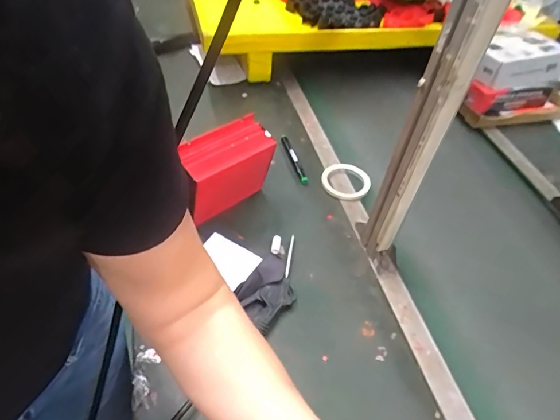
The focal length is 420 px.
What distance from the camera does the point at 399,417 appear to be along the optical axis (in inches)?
22.05

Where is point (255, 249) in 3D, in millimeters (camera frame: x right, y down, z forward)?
(-41, 67, 713)

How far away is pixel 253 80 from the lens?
103.5 cm

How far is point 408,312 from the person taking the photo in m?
0.675

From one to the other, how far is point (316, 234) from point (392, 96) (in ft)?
1.740

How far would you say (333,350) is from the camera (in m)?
0.613

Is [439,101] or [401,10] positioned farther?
[401,10]

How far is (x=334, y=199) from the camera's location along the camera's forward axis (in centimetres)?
82.6

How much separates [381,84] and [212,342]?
3.011 ft

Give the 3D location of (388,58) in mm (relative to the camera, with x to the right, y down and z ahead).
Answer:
(266, -371, 1030)

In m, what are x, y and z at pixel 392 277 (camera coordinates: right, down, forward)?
(0.188, 0.114, 0.704)

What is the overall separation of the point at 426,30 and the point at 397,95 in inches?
6.86

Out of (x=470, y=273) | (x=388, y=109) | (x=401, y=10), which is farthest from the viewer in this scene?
(x=388, y=109)

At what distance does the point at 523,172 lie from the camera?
2.941 feet

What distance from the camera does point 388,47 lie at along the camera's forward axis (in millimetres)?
1016

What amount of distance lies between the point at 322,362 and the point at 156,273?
39.3 centimetres

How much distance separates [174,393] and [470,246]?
0.652 meters

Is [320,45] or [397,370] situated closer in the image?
[397,370]

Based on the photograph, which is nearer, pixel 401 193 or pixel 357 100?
pixel 401 193

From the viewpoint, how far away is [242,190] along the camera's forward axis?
806 millimetres

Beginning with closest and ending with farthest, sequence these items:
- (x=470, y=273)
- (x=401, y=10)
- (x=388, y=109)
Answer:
(x=470, y=273)
(x=401, y=10)
(x=388, y=109)

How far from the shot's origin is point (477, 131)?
3.286ft

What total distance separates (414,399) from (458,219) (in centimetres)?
43.8
